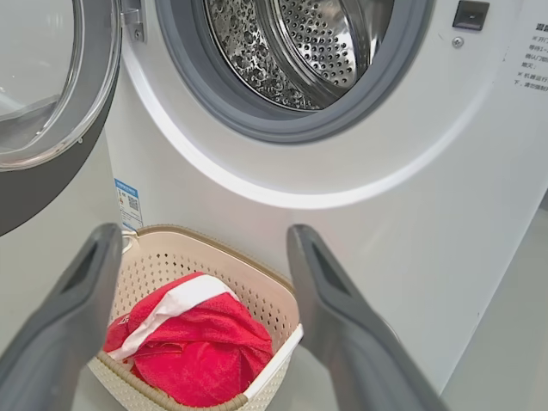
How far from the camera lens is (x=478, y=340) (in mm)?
665

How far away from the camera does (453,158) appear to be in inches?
15.75

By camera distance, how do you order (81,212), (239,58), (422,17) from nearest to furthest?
(422,17)
(239,58)
(81,212)

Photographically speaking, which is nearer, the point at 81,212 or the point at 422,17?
the point at 422,17

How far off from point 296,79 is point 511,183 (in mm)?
230

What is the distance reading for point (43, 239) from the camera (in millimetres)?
772

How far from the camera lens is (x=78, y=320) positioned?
7.5cm

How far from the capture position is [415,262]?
1.517 feet

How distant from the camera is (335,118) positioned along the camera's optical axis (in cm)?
45.6

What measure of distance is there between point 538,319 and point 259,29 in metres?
0.60

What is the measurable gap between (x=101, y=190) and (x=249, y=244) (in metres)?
0.51

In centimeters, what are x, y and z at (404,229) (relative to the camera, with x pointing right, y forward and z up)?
(12.6, 45.1, -2.4)

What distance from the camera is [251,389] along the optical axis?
392mm

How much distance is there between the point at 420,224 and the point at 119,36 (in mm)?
415

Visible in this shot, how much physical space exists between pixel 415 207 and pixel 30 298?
1.920 feet

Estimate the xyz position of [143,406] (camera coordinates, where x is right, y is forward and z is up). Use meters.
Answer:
(-0.139, 0.423, -0.217)

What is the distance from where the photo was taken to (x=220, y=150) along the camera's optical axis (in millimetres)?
548

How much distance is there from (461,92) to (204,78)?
281 mm

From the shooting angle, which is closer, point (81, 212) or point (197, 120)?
point (197, 120)

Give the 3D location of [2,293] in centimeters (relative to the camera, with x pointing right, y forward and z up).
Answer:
(-46.0, 63.6, -14.9)

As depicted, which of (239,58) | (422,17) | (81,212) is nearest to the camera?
(422,17)

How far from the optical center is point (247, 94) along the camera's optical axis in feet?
1.72

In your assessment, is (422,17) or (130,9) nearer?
(422,17)
